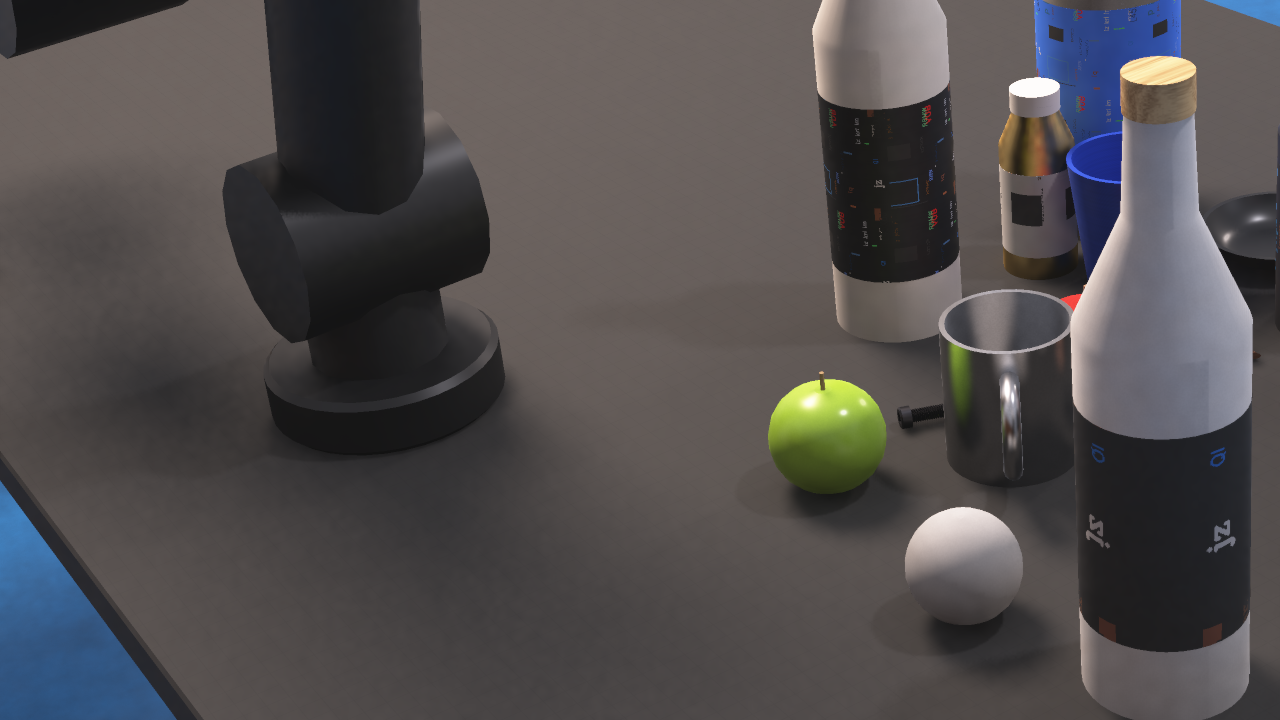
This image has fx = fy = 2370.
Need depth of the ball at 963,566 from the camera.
1.11 m

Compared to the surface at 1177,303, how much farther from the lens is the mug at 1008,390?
0.23 m

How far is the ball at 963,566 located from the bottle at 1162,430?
0.16 m

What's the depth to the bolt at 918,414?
1.31 m

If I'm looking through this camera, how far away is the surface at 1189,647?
1.04 m

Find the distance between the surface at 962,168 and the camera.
1.60 m

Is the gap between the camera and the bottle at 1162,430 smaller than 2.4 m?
yep

